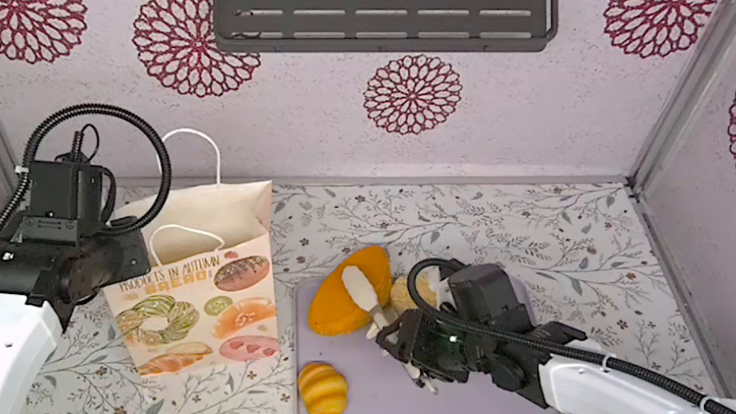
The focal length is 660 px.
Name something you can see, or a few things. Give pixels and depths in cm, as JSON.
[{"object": "small striped croissant bun", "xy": [323, 387], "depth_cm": 92.9}]
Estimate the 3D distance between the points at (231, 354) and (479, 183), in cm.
58.2
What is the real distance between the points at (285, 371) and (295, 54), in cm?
51.4
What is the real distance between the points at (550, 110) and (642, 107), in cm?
16.3
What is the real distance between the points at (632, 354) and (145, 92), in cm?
89.4
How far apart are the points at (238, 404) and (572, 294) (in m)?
0.568
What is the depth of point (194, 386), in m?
0.979
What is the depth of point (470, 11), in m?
0.955
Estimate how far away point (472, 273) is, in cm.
72.0
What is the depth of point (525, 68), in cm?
111.4
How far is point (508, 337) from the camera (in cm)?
65.5
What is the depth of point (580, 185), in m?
1.243
